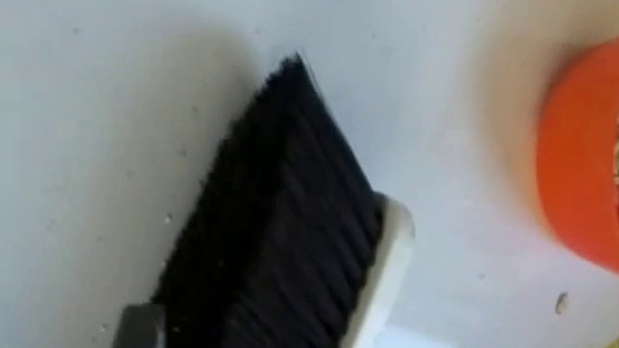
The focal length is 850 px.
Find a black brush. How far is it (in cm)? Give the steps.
Pixel: (272, 258)
Edges: (182, 229), (360, 300)
Size in pixels = √((360 - 182)² + (300 - 229)²) = 192 px
Actual size ≈ 6.6 cm
Distance = focal length · actual size / size in pixels = 850 · 6.6 / 192 = 29.2 cm
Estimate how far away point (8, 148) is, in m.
0.258
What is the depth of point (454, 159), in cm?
34.6
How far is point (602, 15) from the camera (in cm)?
37.6
